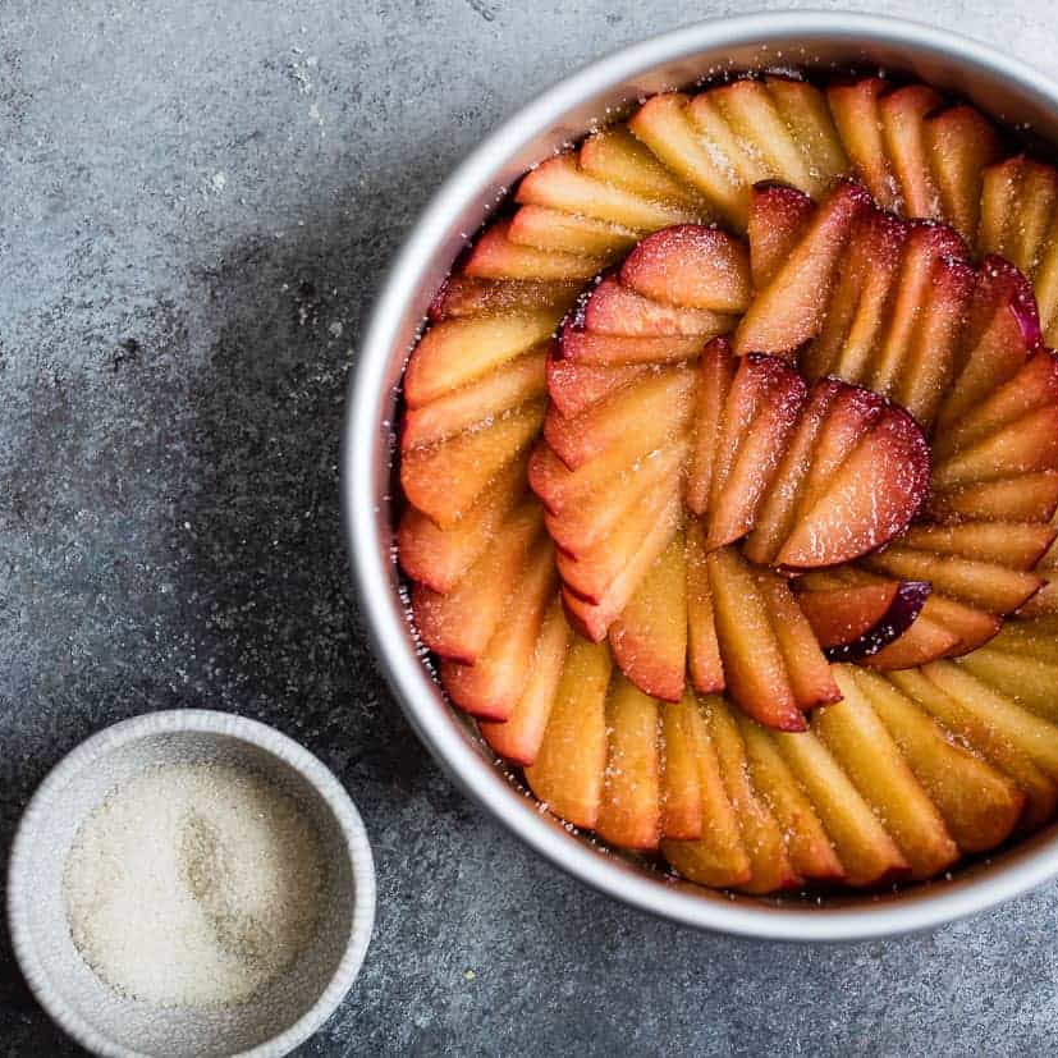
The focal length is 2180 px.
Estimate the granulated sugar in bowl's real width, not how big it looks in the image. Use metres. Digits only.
0.067
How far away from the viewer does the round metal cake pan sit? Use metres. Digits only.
0.562
